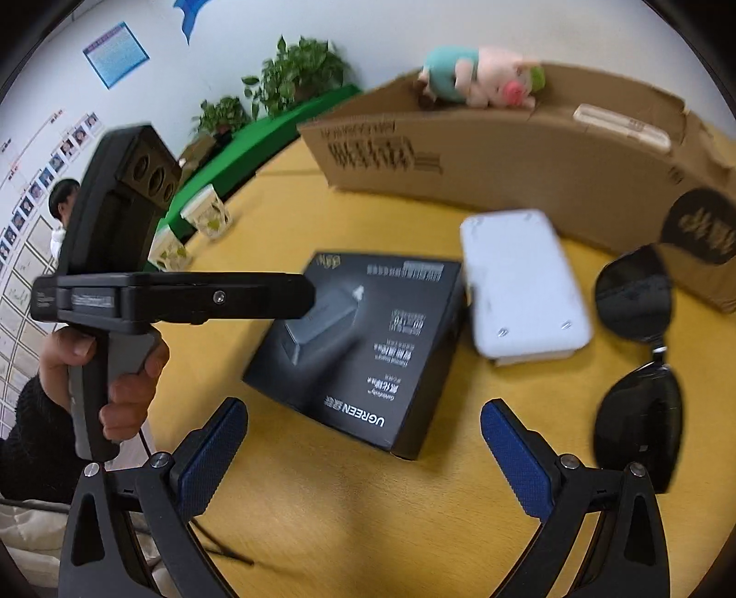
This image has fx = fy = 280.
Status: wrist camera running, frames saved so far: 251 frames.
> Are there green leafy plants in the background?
Yes
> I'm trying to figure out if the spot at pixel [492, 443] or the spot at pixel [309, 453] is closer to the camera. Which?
The spot at pixel [492, 443]
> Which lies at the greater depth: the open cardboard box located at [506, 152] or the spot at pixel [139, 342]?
The open cardboard box located at [506, 152]
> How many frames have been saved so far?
251 frames
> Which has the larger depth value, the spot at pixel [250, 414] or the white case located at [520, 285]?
The spot at pixel [250, 414]
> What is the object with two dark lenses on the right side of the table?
A pair of sunglasses
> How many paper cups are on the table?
Two
